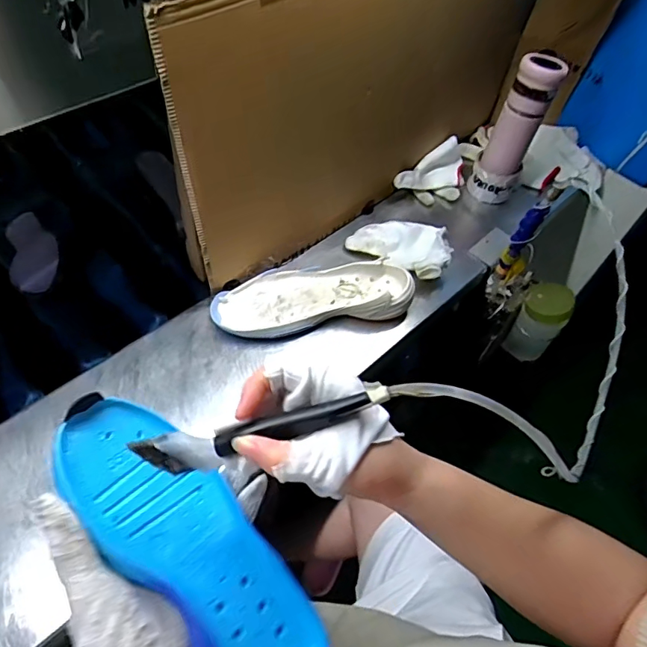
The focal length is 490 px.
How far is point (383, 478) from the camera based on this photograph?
0.300 meters

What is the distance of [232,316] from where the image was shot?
26.81 inches

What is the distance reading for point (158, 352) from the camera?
662mm

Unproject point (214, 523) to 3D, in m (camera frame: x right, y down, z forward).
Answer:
(-0.080, 0.146, 0.358)

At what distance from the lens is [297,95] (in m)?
0.792

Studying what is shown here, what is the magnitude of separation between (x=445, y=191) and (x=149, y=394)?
0.639m

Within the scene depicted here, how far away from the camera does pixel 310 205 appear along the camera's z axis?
2.701ft

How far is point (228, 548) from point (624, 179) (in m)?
1.060

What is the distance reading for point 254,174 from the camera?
0.842 metres

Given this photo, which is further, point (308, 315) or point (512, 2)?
point (512, 2)

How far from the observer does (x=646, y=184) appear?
1019 mm

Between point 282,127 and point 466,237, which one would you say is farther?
point 466,237

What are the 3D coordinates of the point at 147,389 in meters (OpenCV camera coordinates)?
(-0.225, 0.085, 0.625)

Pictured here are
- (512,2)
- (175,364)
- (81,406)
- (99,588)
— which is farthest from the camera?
(512,2)

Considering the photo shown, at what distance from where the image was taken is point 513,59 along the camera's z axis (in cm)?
90.9

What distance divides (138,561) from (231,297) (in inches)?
16.92

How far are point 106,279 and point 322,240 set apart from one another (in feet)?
1.151

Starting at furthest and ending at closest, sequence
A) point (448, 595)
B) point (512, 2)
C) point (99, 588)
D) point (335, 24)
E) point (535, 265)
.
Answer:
point (535, 265) > point (512, 2) > point (335, 24) > point (448, 595) > point (99, 588)

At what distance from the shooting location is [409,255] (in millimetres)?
788

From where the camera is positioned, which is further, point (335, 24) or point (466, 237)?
point (466, 237)

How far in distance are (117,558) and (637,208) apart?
3.774ft

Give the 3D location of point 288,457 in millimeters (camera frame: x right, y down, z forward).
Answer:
(-20, 77, 282)

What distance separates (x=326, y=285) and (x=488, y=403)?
457mm
